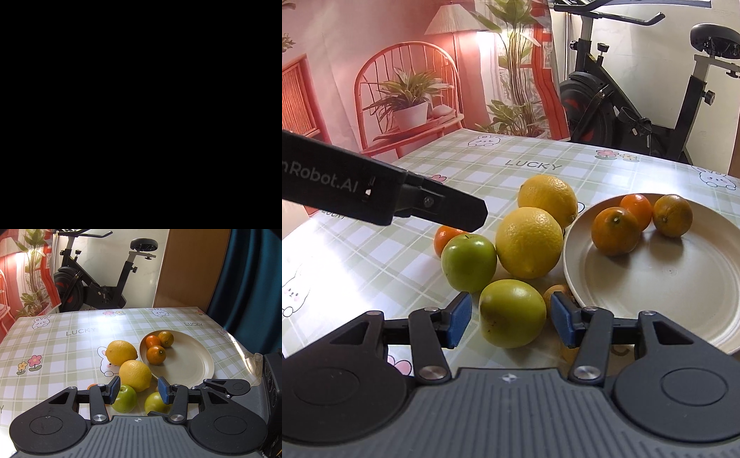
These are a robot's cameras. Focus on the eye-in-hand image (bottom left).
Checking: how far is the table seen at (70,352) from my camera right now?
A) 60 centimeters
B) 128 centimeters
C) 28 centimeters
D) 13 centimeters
C
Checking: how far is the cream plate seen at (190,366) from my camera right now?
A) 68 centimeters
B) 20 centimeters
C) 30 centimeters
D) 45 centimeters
C
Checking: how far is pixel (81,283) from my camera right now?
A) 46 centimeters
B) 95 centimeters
B
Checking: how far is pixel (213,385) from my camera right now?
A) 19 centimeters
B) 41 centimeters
A
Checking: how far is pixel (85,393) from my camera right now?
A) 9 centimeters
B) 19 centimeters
A
